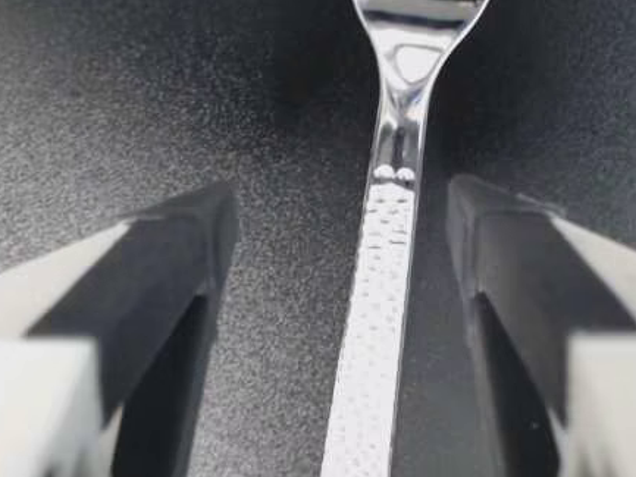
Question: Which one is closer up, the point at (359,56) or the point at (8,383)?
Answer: The point at (8,383)

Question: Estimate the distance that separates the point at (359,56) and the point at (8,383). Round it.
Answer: 11 cm

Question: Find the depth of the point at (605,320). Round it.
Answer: 7 cm

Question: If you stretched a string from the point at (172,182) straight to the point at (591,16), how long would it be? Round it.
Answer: 8 cm

